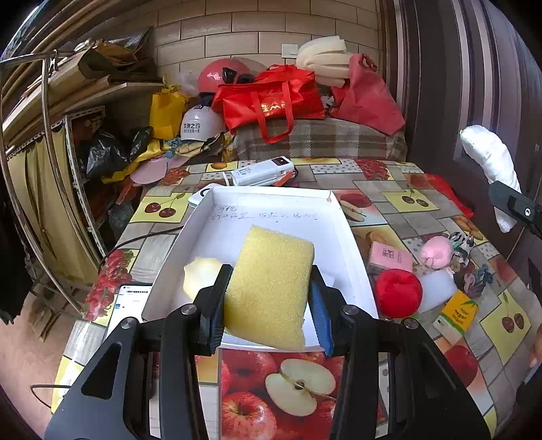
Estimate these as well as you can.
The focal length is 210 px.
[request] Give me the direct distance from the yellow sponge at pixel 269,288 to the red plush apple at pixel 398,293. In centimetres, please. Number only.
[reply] 18.3
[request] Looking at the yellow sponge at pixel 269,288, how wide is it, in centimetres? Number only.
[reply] 3.7
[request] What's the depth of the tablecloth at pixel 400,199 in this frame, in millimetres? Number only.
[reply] 463
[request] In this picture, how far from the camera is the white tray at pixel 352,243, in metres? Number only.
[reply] 0.277
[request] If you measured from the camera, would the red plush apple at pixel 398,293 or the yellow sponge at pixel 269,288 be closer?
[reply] yellow sponge
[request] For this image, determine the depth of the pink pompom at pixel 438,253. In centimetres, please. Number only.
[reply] 24.9
